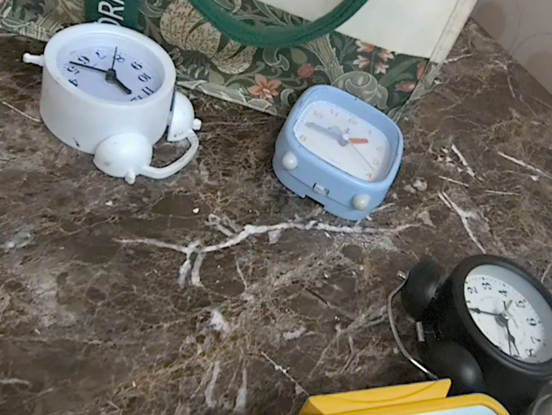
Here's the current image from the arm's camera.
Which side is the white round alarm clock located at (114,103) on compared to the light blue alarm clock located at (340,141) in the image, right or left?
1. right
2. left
2
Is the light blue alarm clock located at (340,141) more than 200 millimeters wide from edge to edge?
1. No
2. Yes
1
